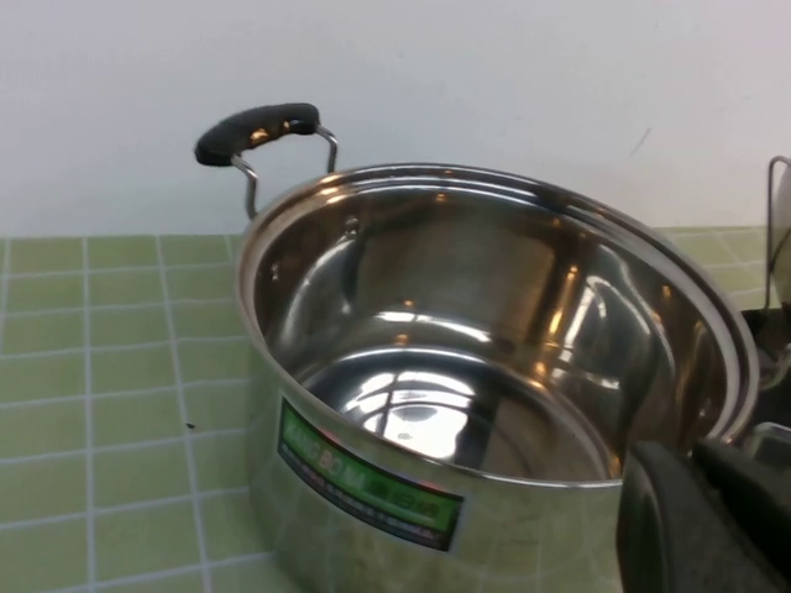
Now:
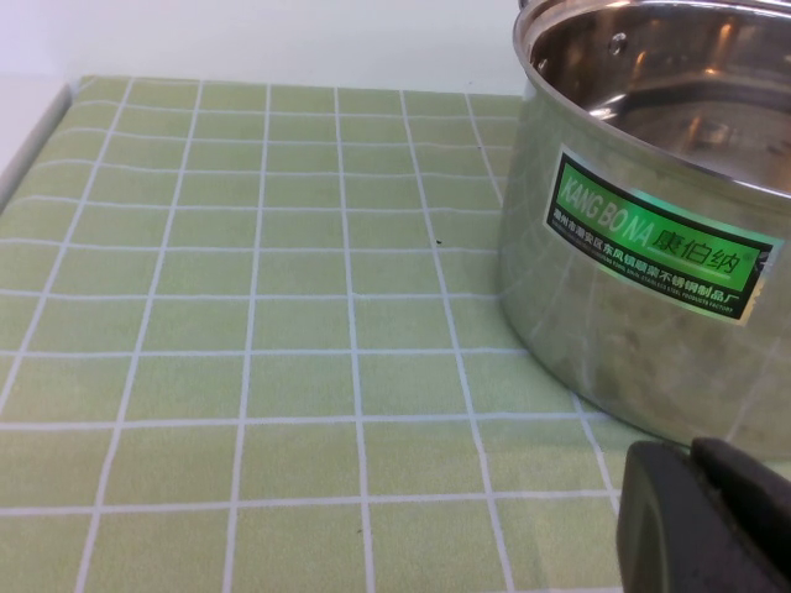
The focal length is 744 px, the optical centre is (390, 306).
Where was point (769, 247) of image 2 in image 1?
[461, 498]
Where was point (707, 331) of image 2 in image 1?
[423, 561]
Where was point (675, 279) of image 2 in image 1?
[389, 519]
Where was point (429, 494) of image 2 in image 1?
out of view
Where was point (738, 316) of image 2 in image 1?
[446, 549]
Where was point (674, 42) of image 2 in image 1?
[401, 226]
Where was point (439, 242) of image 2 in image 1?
[191, 426]
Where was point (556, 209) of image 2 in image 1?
[283, 443]
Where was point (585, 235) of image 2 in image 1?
[309, 472]
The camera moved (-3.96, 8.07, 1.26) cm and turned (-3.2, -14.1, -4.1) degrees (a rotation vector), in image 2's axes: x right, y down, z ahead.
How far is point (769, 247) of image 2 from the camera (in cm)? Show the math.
Same point in image 1: (461, 498)
Lens distortion: small
Corrected for the turn = (461, 498) rotated by (3.2, 14.1, 4.1) degrees = (638, 475)
Disparity in y = 475 - 247 = 228 px
Pixels from centre = 475 - 306 = 169 px
Depth = (focal length * move down - pixels from centre * move ahead) / disparity = (744 * 8.07 - 169 * 1.26) / 228 = (6004.08 - 212.94) / 228 = 5791.14 / 228 = 25.4 cm
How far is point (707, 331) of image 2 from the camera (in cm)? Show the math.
Same point in image 1: (423, 561)
Lens distortion: small
Corrected for the turn = (423, 561) rotated by (3.2, 14.1, 4.1) degrees = (592, 533)
Disparity in y = 533 - 331 = 202 px
Pixels from centre = 533 - 306 = 227 px
Depth = (focal length * move down - pixels from centre * move ahead) / disparity = (744 * 8.07 - 227 * 1.26) / 202 = (6004.08 - 286.02) / 202 = 5718.06 / 202 = 28.3 cm
